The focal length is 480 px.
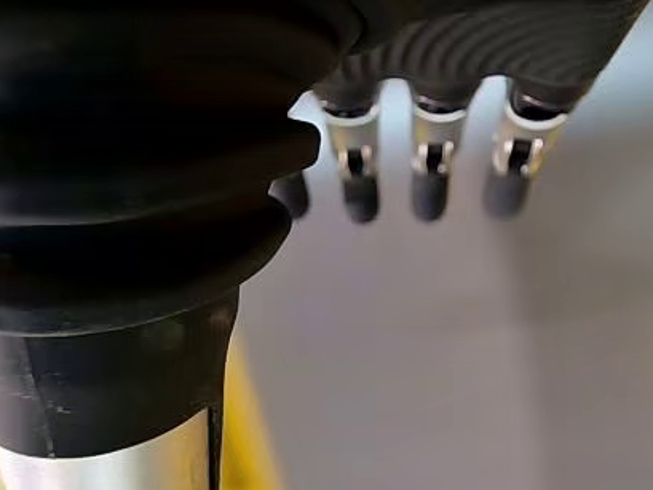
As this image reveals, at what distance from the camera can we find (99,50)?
4.8 centimetres

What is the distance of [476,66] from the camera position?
10.0cm

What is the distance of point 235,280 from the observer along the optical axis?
0.232 feet

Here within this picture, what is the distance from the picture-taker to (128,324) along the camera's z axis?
0.065 meters

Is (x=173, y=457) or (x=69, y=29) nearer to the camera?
(x=69, y=29)

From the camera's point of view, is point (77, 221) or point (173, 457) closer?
point (77, 221)

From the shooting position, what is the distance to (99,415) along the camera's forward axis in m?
0.077

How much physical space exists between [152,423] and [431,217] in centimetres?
14.9

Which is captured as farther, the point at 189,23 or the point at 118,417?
the point at 118,417

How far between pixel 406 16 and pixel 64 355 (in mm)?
70

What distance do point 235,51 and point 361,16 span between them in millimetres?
18

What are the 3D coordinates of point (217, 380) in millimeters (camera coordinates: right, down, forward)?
(-19, 25, 89)

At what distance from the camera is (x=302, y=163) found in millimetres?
74

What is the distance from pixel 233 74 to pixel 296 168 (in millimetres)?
20

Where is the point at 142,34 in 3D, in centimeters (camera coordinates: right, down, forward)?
(-1.7, -2.0, 4.9)

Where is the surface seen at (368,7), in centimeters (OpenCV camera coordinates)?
(0.5, -3.0, 6.2)

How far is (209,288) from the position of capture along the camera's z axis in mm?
68

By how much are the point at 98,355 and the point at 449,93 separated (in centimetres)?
10.0

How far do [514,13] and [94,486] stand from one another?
0.347 feet

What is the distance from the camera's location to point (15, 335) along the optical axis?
0.066m

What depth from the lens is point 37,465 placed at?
3.05 inches
